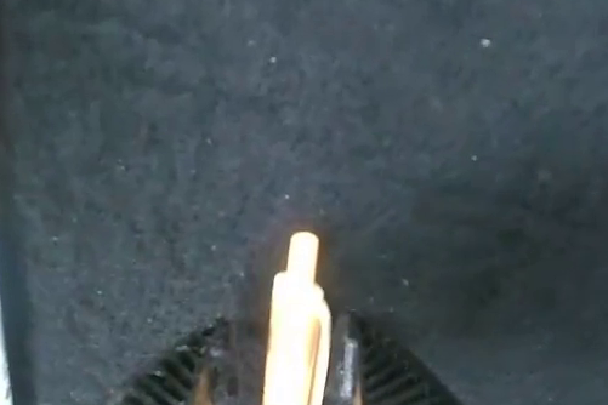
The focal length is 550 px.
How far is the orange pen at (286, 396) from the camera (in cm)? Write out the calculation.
True size ≈ 1.4 cm
Edge pixels: (263, 395), (322, 400)
Size in the image = √((322 - 263)² + (400 - 395)²) = 59 px
Distance = focal length · true size / size in the image = 550 · 1.4 / 59 = 13.1 cm
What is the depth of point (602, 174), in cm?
10.4
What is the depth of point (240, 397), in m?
0.135
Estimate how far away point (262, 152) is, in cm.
10.7
